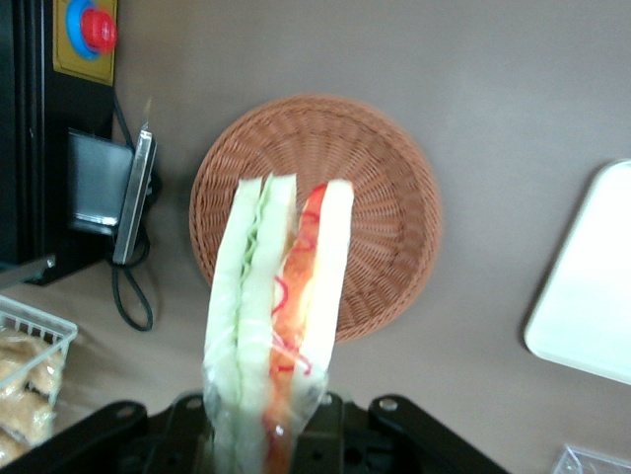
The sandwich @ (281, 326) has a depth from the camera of 5 in.
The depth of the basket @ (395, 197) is 19 in.
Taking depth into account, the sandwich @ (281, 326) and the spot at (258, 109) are 14 in apart.
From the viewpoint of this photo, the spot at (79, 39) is 15 in away.
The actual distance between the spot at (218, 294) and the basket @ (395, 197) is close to 15 in.
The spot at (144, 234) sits 21 in from the camera.
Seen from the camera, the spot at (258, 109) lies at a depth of 16 in.
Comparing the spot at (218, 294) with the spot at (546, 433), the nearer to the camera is the spot at (218, 294).
